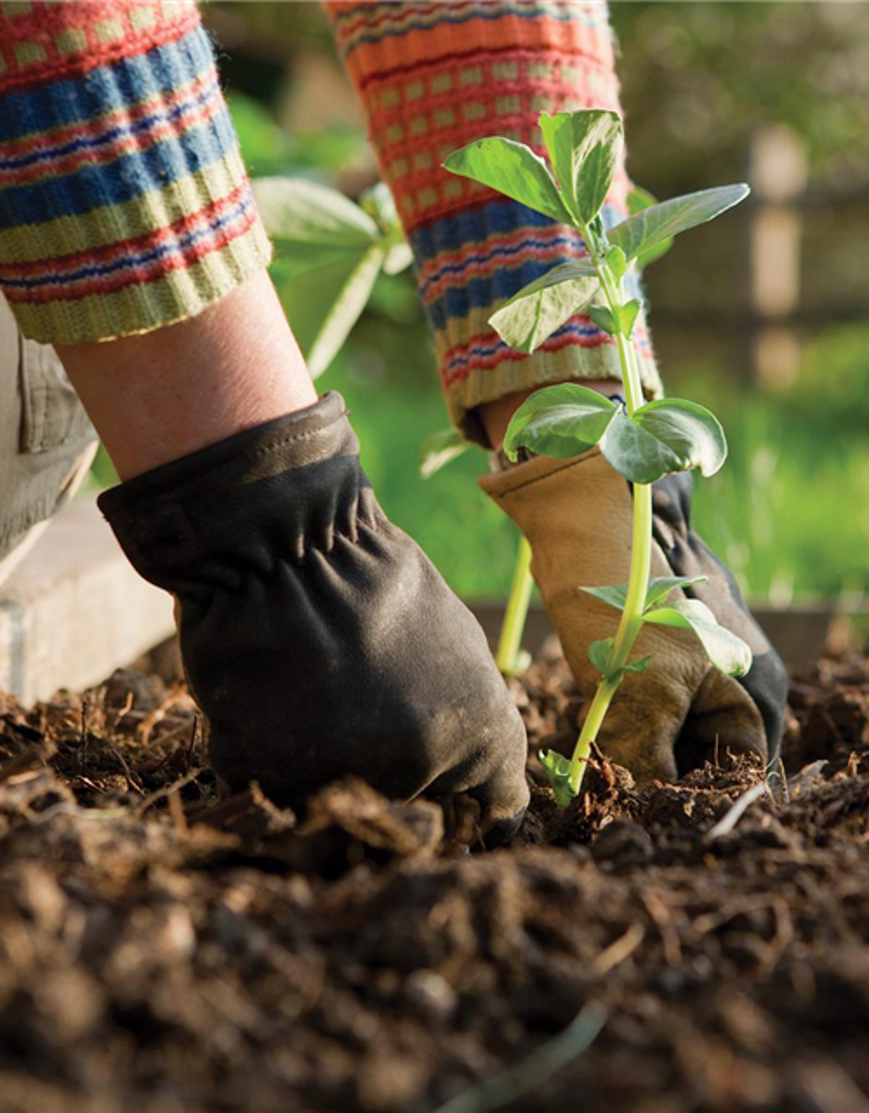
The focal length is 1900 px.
Query: At what distance from the camera does the broad green leaf @ [673, 218] appear?
Result: 25.3 inches.
Query: Sanity check: how long is the broad green leaf @ [673, 218] really?
Result: 2.0 inches.
Query: distance camera the green plant stem @ [638, 553]
Result: 25.9 inches.
